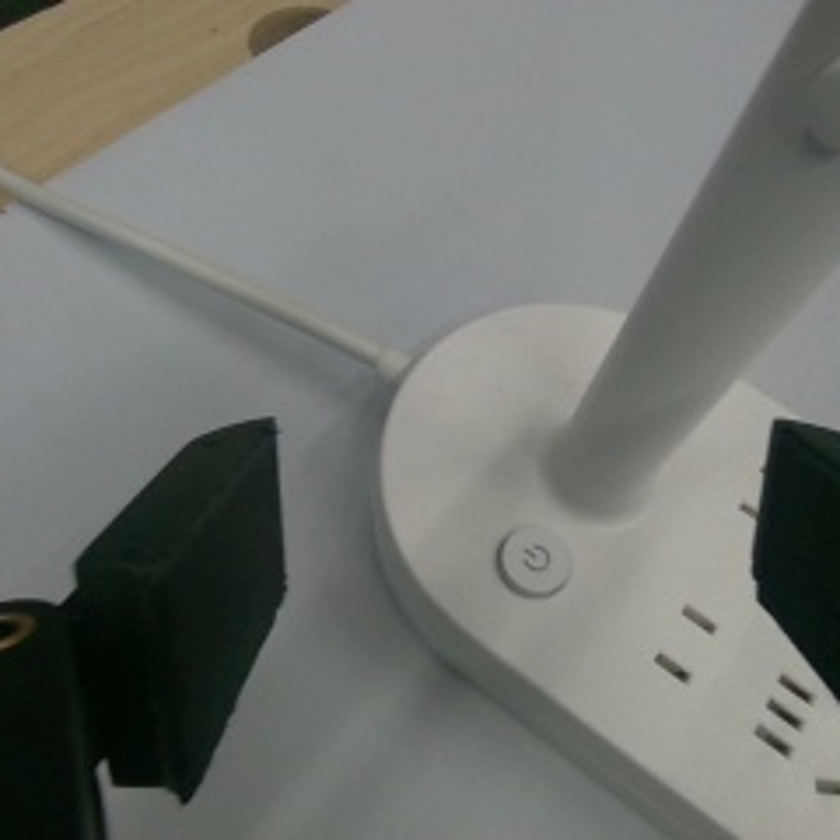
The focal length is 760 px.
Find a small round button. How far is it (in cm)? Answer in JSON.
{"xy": [537, 565], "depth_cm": 16.4}
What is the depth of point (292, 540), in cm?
19.3
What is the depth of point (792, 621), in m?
0.096
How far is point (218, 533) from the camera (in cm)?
7.9
